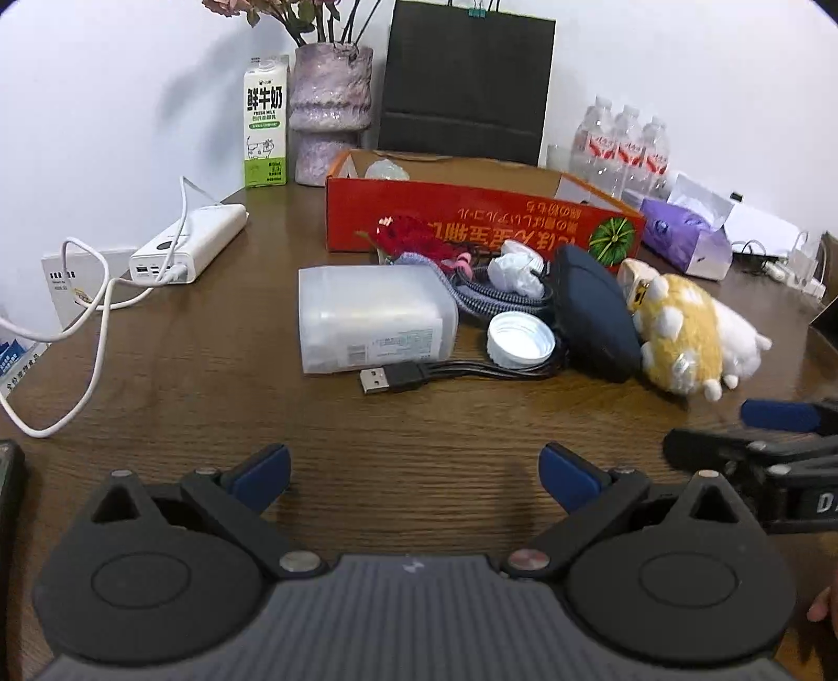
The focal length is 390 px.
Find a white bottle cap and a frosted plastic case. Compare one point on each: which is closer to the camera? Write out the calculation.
White bottle cap: at (520, 334), depth ≈ 22.6 cm
Frosted plastic case: at (375, 317), depth ≈ 19.4 cm
Depths: 19.4 < 22.6
Closer: frosted plastic case
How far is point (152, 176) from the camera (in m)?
0.63
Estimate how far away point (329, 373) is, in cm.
21.0
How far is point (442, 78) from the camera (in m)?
0.48
